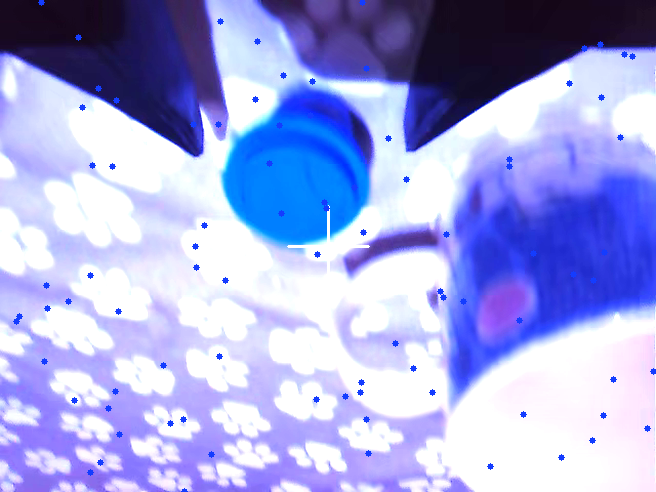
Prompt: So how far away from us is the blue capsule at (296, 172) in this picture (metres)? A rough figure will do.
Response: 0.11 m

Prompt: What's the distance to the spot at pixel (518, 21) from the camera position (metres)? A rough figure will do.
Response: 0.07 m

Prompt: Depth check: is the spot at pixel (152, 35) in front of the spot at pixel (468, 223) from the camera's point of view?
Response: Yep

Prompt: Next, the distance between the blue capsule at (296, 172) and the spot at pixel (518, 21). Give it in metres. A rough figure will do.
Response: 0.05 m

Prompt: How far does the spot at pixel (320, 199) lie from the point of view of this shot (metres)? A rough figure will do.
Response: 0.11 m

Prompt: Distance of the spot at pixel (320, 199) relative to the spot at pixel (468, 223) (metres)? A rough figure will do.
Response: 0.04 m

